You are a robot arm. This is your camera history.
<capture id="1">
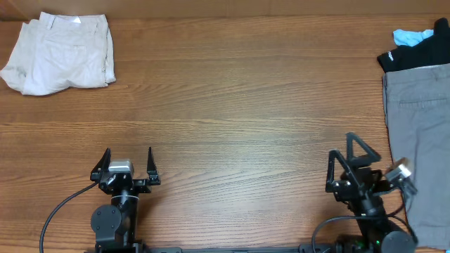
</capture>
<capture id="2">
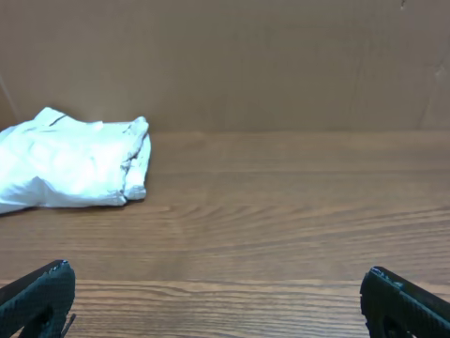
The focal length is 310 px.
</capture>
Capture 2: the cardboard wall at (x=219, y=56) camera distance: 0.54 m
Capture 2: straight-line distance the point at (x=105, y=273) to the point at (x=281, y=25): 0.46 m
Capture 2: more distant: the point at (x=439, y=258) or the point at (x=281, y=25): The point at (x=281, y=25)
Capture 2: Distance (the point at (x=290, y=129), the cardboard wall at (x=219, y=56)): 0.20 m
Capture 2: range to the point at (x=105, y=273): 0.31 m
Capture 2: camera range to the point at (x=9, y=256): 0.33 m
